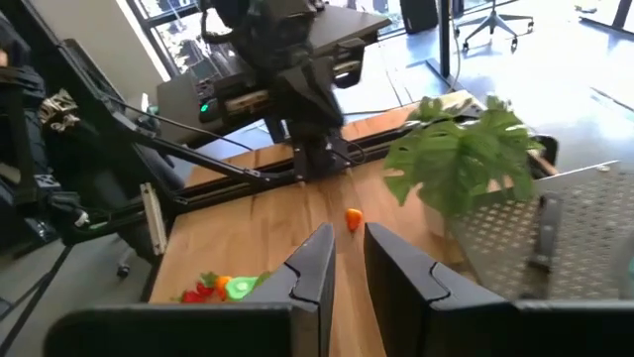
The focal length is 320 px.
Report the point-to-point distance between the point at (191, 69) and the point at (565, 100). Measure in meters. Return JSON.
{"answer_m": 2.19}

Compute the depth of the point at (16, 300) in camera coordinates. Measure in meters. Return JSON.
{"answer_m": 1.87}

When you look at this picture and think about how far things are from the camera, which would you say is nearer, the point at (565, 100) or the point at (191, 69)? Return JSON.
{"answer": "point at (191, 69)"}

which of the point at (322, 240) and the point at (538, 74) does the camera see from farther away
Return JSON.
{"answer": "point at (538, 74)"}

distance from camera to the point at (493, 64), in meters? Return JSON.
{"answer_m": 2.57}

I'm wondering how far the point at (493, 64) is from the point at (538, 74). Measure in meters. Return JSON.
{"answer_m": 0.37}

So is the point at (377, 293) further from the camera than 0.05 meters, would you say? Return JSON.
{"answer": true}

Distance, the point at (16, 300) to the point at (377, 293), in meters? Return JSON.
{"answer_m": 2.64}

